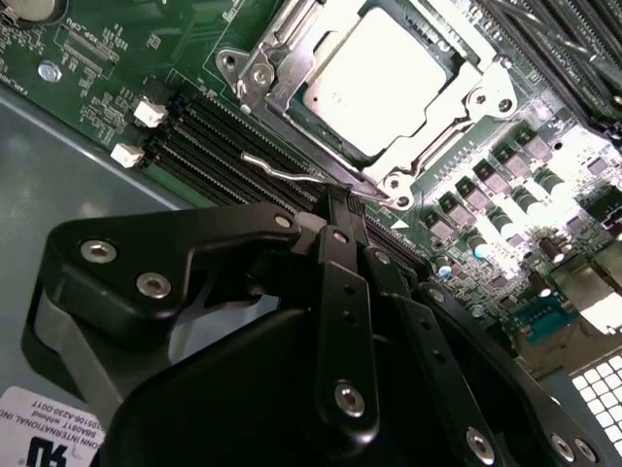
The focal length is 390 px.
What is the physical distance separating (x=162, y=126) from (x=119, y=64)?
0.03 metres

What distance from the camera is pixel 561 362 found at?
0.19 m

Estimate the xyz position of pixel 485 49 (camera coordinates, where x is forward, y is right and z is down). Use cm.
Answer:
(14.0, 6.5, -6.7)

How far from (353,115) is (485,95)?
0.05 metres

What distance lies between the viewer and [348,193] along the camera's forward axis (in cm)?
15.6

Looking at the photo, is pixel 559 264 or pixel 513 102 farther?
pixel 559 264

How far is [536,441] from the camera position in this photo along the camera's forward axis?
0.08m

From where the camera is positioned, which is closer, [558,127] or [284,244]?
[284,244]

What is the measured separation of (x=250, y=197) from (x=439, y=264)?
98 millimetres

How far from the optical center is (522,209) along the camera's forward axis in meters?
0.17

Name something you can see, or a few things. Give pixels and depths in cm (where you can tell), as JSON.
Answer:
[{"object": "cpu cover", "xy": [277, 62], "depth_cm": 13.9}, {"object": "thin wire locking lever", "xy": [284, 175]}]

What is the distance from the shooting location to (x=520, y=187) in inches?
6.78

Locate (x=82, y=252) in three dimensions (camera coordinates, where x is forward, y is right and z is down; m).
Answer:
(0.072, -0.043, 0.004)

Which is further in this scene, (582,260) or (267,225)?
(582,260)

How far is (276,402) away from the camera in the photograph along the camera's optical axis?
67 millimetres

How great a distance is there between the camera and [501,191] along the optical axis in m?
0.17

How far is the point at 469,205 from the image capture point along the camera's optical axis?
17.2 cm
